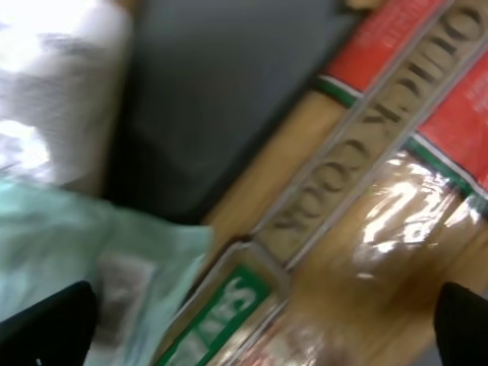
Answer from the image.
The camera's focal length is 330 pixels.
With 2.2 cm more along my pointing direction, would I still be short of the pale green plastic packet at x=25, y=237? No
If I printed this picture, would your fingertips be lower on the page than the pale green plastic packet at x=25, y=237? Yes
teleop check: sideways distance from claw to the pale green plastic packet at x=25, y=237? 7.1 cm to the left
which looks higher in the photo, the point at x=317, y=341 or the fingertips The fingertips
